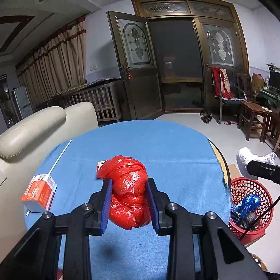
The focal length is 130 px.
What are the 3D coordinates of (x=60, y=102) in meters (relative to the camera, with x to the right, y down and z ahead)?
(-1.644, -0.819, 2.326)

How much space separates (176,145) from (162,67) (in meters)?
2.368

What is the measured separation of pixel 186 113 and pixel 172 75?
2.701 ft

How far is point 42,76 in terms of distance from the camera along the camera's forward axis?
8.588ft

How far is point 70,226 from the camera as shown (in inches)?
2.17

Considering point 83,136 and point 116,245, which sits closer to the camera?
point 116,245

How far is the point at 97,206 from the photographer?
7.8 cm

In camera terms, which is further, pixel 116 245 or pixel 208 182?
pixel 208 182

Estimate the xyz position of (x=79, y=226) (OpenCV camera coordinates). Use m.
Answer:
(-0.034, 0.049, 0.057)

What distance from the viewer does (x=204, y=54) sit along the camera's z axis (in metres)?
1.962

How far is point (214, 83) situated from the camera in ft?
6.705

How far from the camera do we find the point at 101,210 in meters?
0.075

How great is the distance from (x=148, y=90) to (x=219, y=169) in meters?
2.088

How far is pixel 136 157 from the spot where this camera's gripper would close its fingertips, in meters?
0.397

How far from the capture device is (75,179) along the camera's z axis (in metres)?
0.449

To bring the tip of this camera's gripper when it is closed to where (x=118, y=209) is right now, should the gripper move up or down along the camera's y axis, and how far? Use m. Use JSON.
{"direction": "down", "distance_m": 0.021}

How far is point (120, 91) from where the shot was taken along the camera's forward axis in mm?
2253

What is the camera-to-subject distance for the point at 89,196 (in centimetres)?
37.3

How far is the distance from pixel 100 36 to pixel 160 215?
123.48 inches

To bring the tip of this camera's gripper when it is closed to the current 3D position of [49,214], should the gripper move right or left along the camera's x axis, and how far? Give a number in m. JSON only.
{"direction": "left", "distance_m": 0.044}

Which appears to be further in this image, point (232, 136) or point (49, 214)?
point (232, 136)

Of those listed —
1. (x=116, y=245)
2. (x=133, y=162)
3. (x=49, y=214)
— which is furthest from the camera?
(x=116, y=245)

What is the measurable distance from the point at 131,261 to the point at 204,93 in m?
2.839

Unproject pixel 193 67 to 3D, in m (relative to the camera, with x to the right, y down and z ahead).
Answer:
(1.116, -1.472, 2.238)

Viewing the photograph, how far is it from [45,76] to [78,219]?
13.102ft

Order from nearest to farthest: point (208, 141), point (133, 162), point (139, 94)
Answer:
point (133, 162) → point (208, 141) → point (139, 94)

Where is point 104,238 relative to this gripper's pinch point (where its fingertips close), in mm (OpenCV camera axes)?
(-68, 195, 117)
